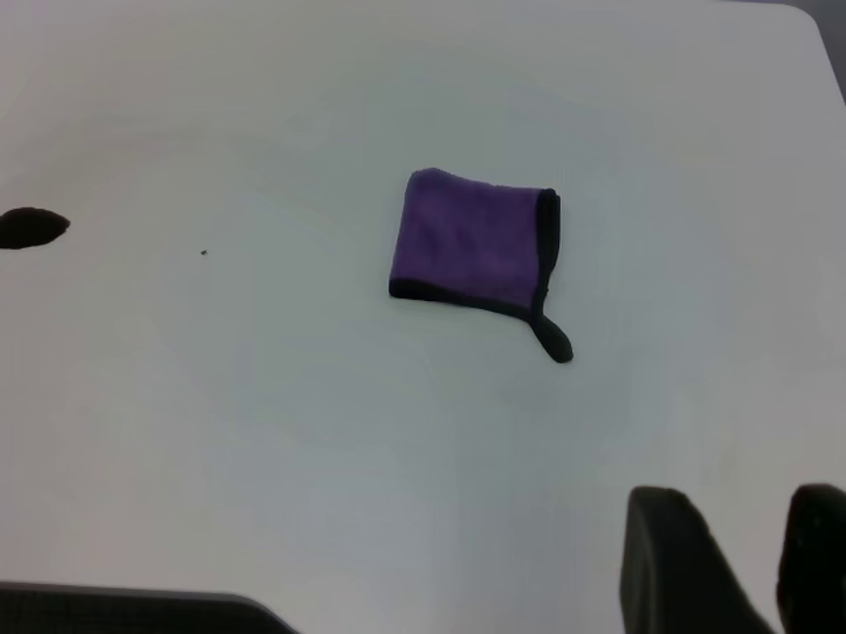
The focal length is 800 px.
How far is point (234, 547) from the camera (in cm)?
46.9
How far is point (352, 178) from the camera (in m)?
0.64
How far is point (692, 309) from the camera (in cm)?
56.9
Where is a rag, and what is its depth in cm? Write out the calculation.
Pixel: (469, 243)
Endpoints: (396, 247), (551, 275)
Span in pixels = √((551 − 396)² + (275 − 247)²) = 158 px
True span ≈ 11.2 cm
Distance from the camera = focal length × true span ÷ span in pixels = 800 × 11.2 ÷ 158 = 56.7 cm
